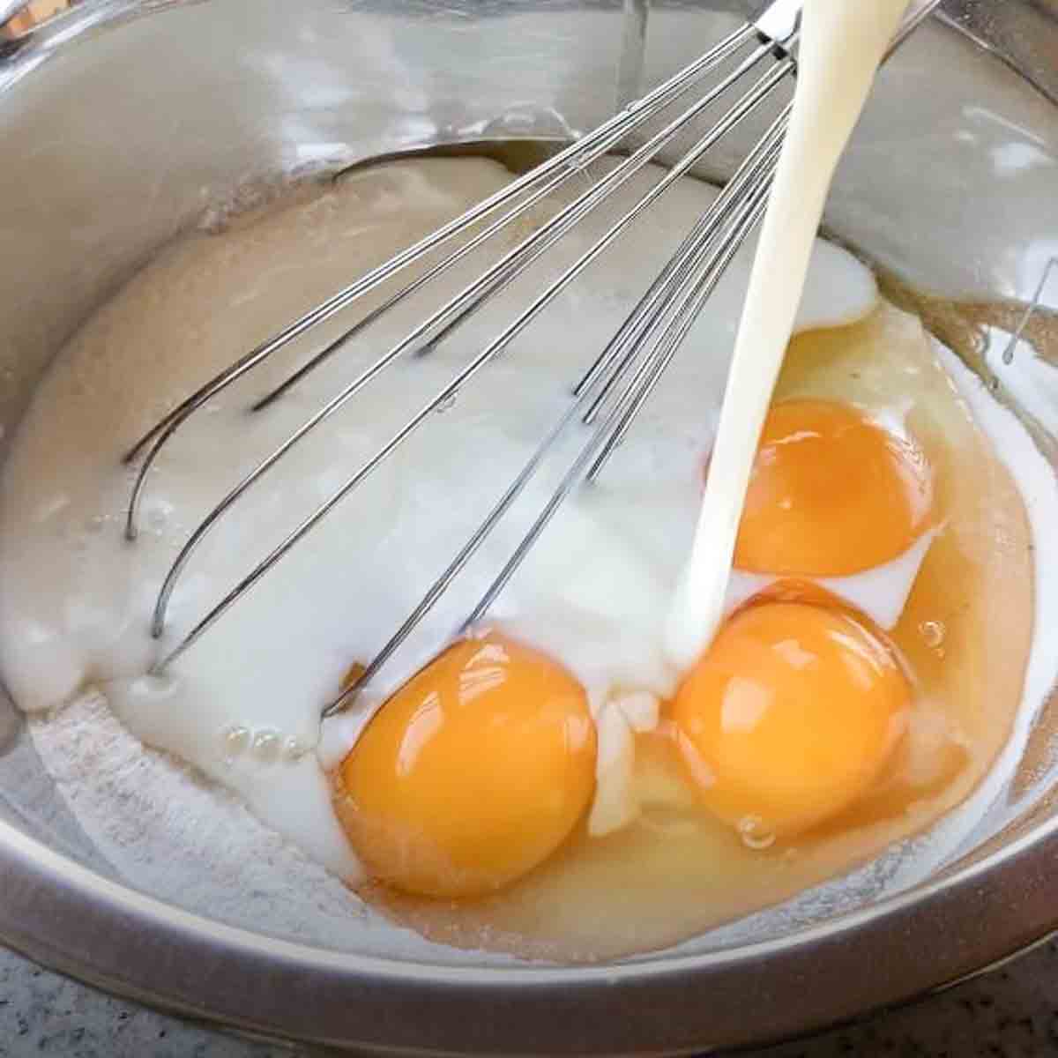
From the camera, how far is the raw egg located at [471, 771] in inches? Roughly is fine.
13 inches
Is the raw egg located at [471, 771]'s width under 4 inches? Yes or no?
yes
